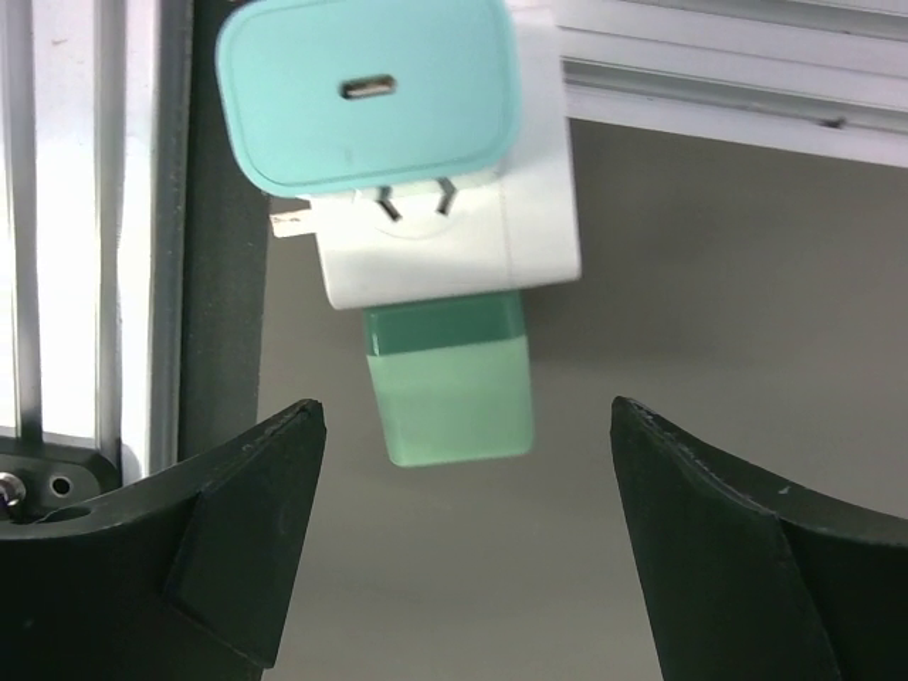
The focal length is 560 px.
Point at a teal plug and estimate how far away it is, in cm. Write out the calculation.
Location: (368, 91)
Edge pixels: (223, 98), (519, 98)
Size in the image = 519 - 223 = 296 px
Real size: about 4.2 cm
Depth = focal length * real size / size in the image = 560 * 4.2 / 296 = 7.9 cm
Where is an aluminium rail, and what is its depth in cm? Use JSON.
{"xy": [64, 212], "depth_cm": 18.5}
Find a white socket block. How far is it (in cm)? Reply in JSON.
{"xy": [468, 241], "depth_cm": 12.3}
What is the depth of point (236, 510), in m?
0.10
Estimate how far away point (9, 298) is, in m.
0.19
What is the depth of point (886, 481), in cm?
19.5
